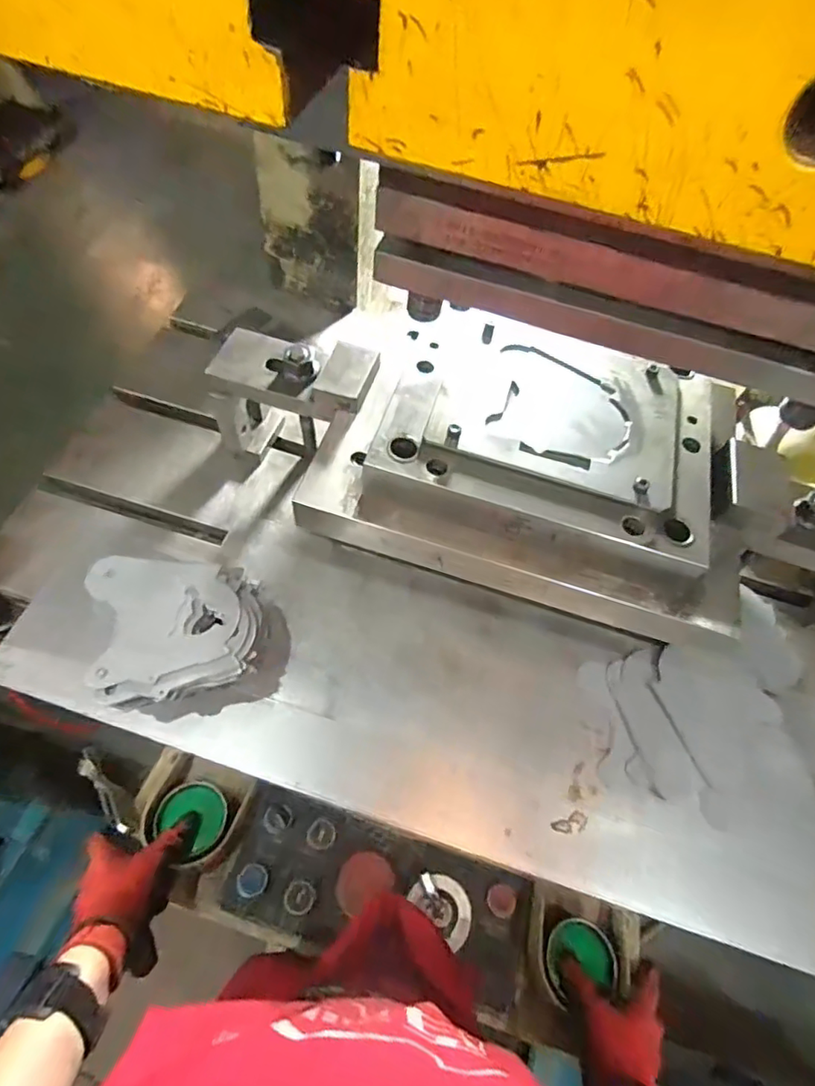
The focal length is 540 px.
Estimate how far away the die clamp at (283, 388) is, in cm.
66.1
